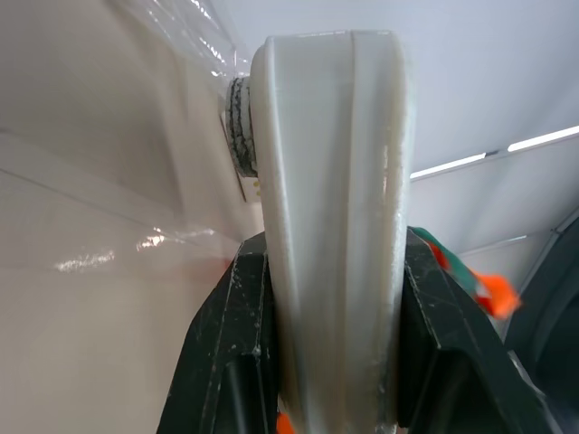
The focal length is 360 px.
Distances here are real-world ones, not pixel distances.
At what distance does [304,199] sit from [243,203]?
1.759 feet

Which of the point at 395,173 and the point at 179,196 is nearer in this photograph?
the point at 395,173

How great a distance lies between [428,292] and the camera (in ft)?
0.199

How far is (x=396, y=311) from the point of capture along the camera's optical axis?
0.202 ft

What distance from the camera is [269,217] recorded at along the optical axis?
65 mm

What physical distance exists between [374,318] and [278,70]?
0.048m

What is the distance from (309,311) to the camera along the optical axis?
0.203 ft

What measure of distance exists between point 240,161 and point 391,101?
3.1 centimetres

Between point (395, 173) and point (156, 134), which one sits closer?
point (395, 173)

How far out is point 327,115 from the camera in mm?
64

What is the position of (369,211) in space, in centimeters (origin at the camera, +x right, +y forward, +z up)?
(1.4, 6.1, 0.1)

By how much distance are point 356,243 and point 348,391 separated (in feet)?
0.088

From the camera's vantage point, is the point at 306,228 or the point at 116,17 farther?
the point at 116,17

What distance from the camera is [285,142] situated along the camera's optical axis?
0.210ft

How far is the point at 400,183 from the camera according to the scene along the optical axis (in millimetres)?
61

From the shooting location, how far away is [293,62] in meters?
0.066

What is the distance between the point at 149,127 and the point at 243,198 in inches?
11.12

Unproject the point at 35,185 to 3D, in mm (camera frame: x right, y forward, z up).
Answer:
(-127, 176, 16)

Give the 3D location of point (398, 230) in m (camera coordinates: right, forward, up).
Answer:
(0.018, 0.061, -0.002)

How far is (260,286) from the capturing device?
6.6cm
